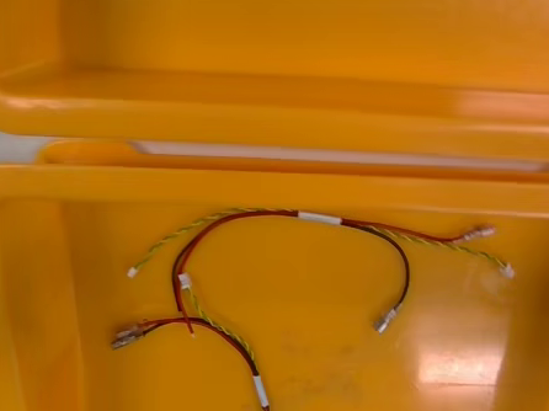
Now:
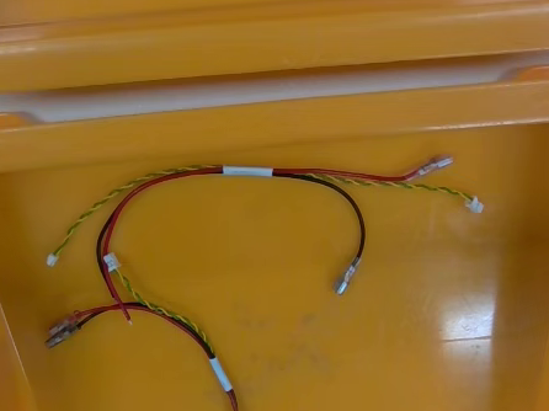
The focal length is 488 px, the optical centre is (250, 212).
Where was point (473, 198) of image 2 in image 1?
[506, 265]
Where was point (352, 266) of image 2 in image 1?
[393, 309]
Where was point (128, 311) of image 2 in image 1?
[192, 325]
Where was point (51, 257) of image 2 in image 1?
[131, 270]
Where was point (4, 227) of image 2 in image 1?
[95, 238]
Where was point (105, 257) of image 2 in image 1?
[179, 276]
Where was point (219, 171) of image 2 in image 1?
[295, 215]
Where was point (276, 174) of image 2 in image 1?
[343, 223]
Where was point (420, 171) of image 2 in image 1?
[465, 236]
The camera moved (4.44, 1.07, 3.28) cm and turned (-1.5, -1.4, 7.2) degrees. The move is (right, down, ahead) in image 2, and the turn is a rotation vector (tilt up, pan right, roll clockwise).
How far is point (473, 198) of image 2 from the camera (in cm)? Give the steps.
Match in image 1: (506, 265)
Lens distortion: small
Without the rotation = (506, 265) rotated by (1.5, 1.4, -7.2) degrees = (525, 219)
Parallax in x = 525 - 473 = 52 px
Pixels from centre = 525 - 250 = 275 px
Depth = (focal length × move right - pixels from centre × move ahead) / parallax = (488 × 4.44 - 275 × 3.28) / 52 = (2166.72 - 902) / 52 = 1264.72 / 52 = 24.3 cm
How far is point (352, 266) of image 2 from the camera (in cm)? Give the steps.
Match in image 1: (393, 309)
Lens distortion: small
Without the rotation = (393, 309) rotated by (1.5, 1.4, -7.2) degrees = (416, 277)
Parallax in x = 416 - 352 = 64 px
Pixels from centre = 416 - 250 = 166 px
Depth = (focal length × move right - pixels from centre × move ahead) / parallax = (488 × 4.44 - 166 × 3.28) / 64 = (2166.72 - 544.48) / 64 = 1622.24 / 64 = 25.3 cm
